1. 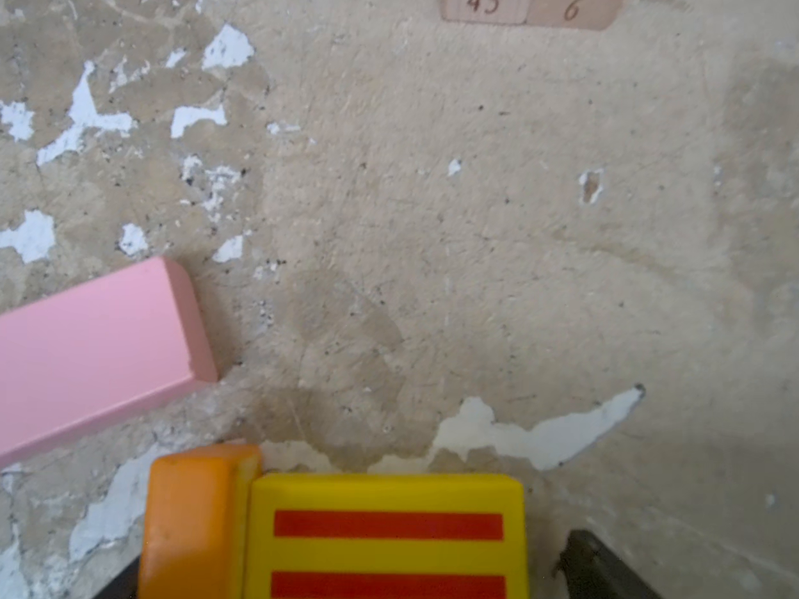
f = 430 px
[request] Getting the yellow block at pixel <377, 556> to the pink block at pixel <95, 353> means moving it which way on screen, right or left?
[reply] Left
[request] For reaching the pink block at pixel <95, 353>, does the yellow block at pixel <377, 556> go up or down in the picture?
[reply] Up
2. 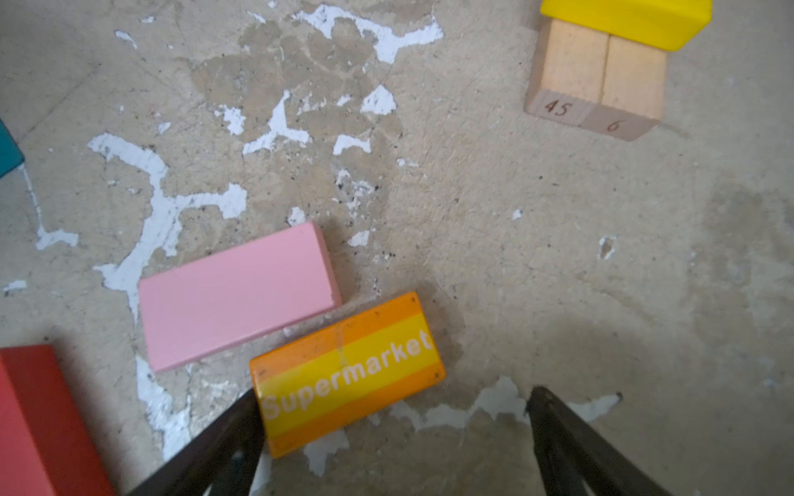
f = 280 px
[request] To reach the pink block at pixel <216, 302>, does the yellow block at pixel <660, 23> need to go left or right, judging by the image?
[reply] Left
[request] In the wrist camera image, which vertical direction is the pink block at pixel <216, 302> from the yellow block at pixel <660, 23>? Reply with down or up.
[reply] Down
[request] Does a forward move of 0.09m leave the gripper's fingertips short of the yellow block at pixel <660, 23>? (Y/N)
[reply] N
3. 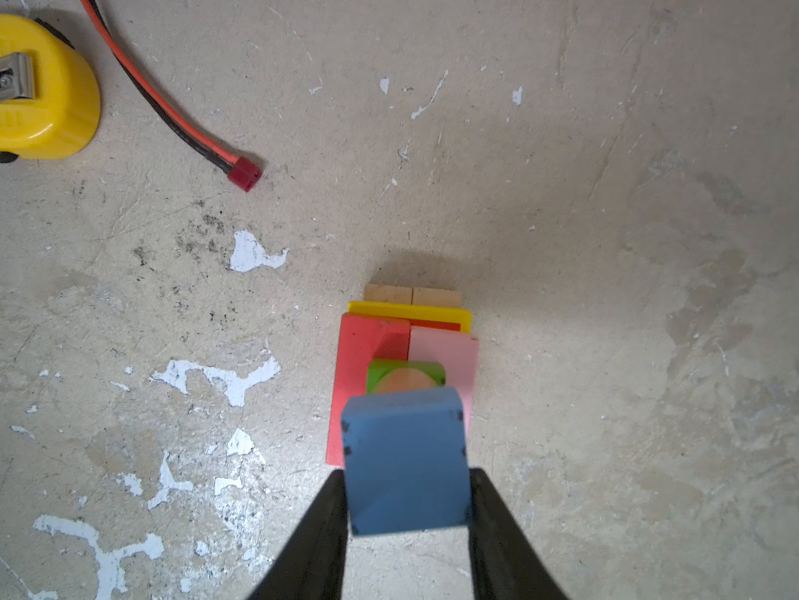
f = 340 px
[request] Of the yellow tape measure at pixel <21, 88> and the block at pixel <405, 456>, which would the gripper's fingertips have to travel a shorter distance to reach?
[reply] The block
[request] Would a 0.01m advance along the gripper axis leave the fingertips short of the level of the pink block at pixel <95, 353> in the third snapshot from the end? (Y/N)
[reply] Y
